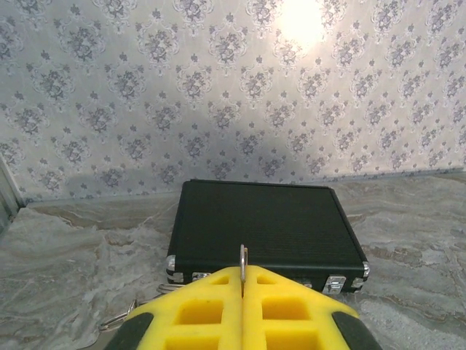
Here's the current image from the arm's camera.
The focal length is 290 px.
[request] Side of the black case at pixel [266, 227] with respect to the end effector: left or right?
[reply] Right
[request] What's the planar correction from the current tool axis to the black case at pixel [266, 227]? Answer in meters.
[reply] Right: 0.043 m, down: 0.204 m
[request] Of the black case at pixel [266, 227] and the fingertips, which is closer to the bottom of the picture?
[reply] The fingertips
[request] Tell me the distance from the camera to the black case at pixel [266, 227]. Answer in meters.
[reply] Around 0.464 m
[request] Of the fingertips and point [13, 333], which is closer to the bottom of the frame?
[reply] Point [13, 333]
